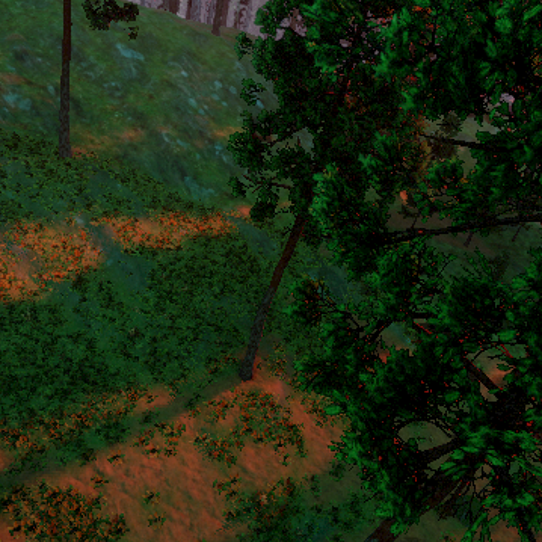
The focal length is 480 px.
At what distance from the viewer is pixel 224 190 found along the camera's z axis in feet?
136

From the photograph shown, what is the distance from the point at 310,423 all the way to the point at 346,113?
53.9ft

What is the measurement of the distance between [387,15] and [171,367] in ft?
63.7

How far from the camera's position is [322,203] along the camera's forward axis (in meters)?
8.18

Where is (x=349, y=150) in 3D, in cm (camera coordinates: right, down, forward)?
(271, -406, 1763)

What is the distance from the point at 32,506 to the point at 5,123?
2759cm

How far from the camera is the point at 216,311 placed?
102 feet

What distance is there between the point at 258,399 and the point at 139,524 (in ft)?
29.5

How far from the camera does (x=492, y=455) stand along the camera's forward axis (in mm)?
4884

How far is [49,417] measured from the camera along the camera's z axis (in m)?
22.4

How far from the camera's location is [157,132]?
138ft

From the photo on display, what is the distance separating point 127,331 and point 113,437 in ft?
23.0

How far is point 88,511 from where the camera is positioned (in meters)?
19.4

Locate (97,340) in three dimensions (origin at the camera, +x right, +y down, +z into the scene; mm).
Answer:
(-9860, 4054, 26940)

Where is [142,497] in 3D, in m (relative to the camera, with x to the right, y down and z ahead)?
(-5.79, 10.21, 20.41)

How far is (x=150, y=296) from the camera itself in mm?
29971

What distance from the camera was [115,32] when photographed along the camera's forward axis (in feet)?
160

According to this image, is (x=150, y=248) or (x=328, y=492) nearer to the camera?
(x=328, y=492)

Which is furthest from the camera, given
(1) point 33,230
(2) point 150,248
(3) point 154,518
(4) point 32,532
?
(2) point 150,248

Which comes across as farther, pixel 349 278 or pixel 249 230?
pixel 249 230

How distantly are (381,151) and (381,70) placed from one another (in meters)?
3.35

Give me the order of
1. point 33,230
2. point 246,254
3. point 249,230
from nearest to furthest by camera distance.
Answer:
point 33,230 → point 246,254 → point 249,230

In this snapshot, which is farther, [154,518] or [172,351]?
[172,351]
